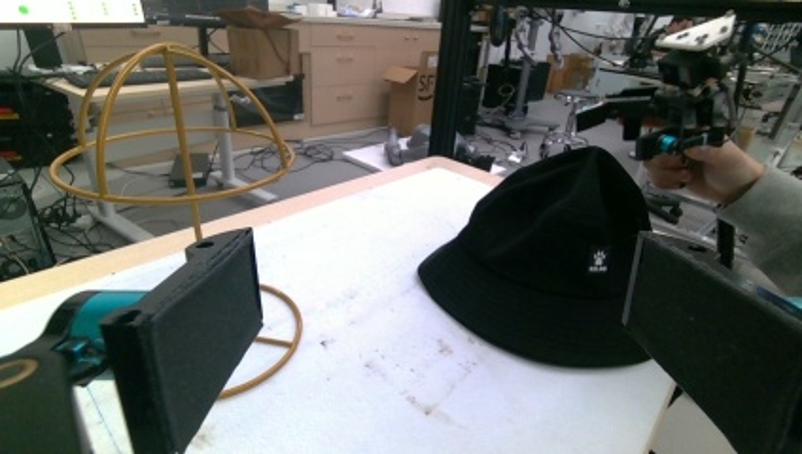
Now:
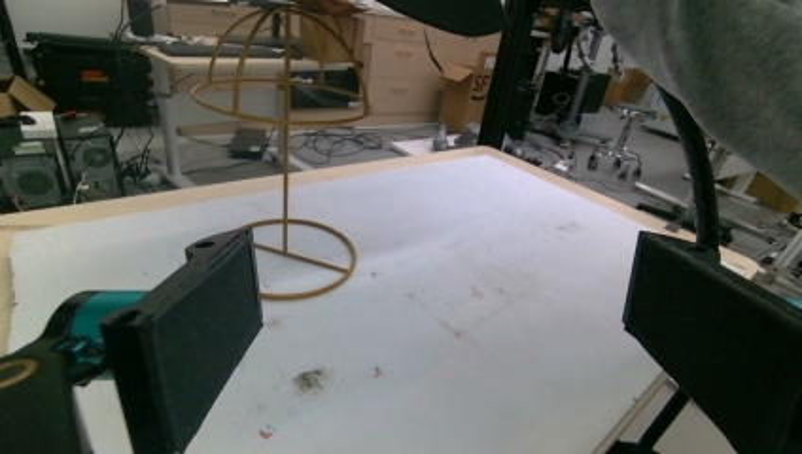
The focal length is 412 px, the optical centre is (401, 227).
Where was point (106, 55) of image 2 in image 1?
[11, 91]
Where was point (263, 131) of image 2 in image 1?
[205, 154]
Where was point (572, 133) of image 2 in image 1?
[520, 123]
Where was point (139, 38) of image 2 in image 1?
[43, 71]
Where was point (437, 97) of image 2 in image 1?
[384, 100]
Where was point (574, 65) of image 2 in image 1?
[514, 56]
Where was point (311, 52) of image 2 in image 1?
[244, 68]
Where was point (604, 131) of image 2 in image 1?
[551, 118]
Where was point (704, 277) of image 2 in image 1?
on the gripper
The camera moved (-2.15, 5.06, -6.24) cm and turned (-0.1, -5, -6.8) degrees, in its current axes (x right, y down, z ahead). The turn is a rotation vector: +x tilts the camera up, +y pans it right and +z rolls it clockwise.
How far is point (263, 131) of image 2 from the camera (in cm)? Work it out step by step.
Same point in image 1: (205, 154)
Lens distortion: small
Corrected for the turn = (205, 154) rotated by (0.1, 5, 6.8) degrees = (257, 136)
Parallax in x = 257 - 263 = -6 px, too small to triangulate
Depth by eye ~ 261.4 cm
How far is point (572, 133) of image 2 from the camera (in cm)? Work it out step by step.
Same point in image 1: (520, 123)
Lens distortion: small
Corrected for the turn = (520, 123) rotated by (0.1, 5, 6.8) degrees = (572, 136)
Parallax in y = 136 - 133 = 3 px, too small to triangulate
Depth by eye ~ 367.1 cm
